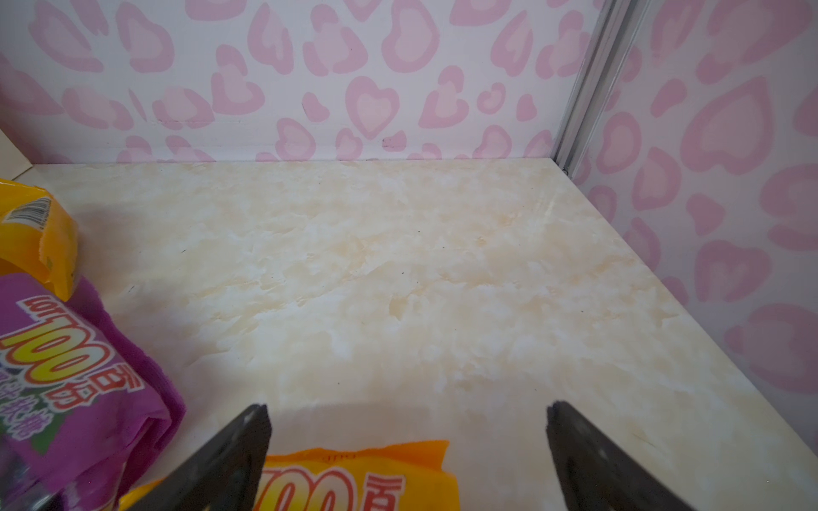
**If this photo were mirrored side-to-side, on which side of centre would the purple packet at (92, 409) be: right or left?
[1] right
[2] left**
1

**The purple packet at (92, 409) would vanish from the frame earliest under a pan in which direction, left or right?
[1] right
[2] left**
1

